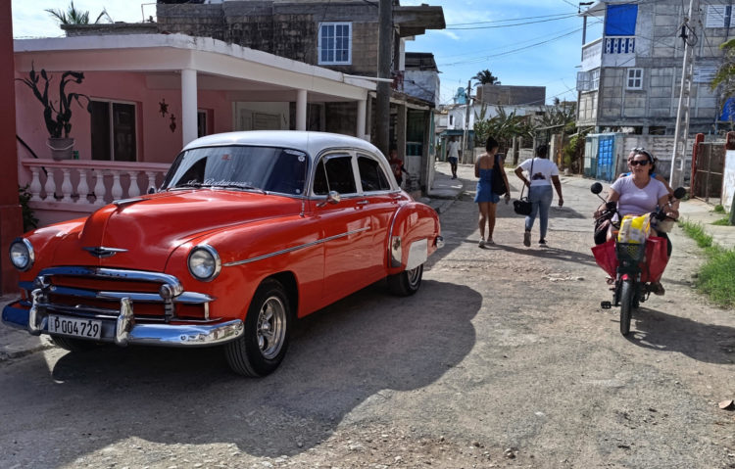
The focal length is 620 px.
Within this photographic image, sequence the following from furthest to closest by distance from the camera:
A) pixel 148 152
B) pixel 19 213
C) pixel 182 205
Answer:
1. pixel 148 152
2. pixel 19 213
3. pixel 182 205

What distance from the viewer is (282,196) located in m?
5.11

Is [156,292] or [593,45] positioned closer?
[156,292]

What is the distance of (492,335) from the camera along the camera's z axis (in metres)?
5.69

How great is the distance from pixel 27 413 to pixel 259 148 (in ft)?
8.77

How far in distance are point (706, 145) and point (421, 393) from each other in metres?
18.3

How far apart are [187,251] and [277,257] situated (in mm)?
696

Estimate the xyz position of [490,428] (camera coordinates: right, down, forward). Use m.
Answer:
(0.74, 1.17, 3.76)

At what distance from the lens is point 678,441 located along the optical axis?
363cm

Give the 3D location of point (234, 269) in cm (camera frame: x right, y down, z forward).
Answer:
(-86, 23, 403)

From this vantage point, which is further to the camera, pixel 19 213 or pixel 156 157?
pixel 156 157

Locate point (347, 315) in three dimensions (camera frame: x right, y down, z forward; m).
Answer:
(-0.20, 0.82, 6.32)

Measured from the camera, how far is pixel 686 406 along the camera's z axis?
4137 millimetres

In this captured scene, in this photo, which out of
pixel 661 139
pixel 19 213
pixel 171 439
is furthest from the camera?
pixel 661 139

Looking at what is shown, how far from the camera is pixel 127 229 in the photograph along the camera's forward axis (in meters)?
4.15

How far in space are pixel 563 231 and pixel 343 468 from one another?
34.0 ft

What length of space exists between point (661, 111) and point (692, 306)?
28.1 meters

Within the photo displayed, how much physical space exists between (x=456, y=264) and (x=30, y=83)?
23.9 ft

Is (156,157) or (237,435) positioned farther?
(156,157)

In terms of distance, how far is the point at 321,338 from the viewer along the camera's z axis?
218 inches

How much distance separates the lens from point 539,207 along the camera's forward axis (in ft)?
34.8

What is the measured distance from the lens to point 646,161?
20.0 feet

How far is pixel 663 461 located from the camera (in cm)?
339
